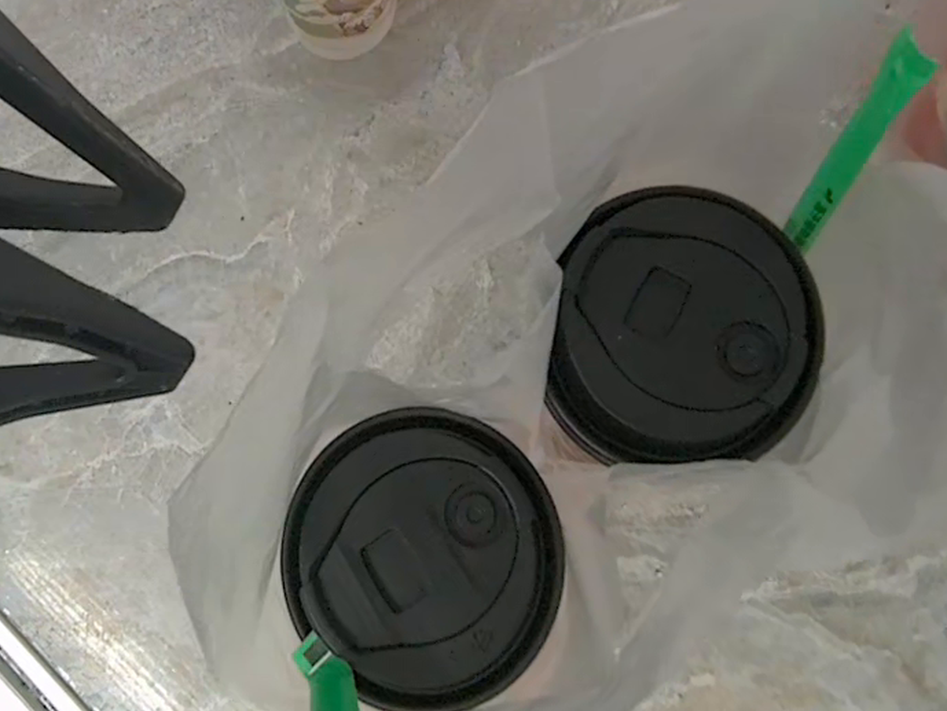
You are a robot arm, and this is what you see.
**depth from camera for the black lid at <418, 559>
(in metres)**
0.282 metres

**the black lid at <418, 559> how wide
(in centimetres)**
8.7 centimetres

